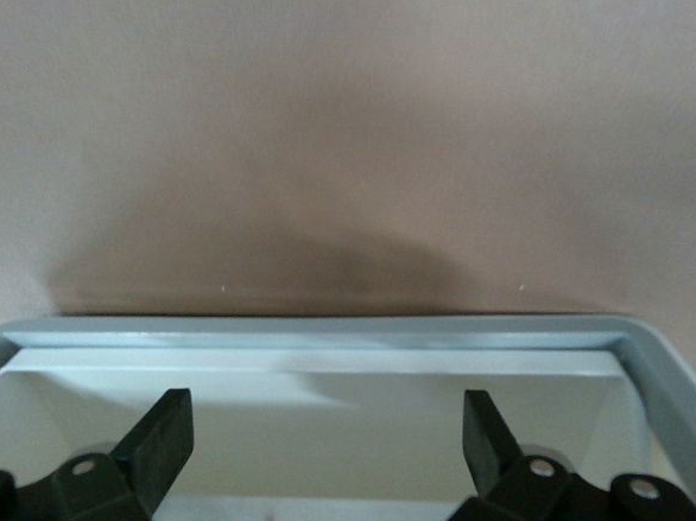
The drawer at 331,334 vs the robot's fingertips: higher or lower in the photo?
higher
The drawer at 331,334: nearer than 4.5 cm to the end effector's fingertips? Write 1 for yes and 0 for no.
1
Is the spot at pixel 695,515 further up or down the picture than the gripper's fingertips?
down
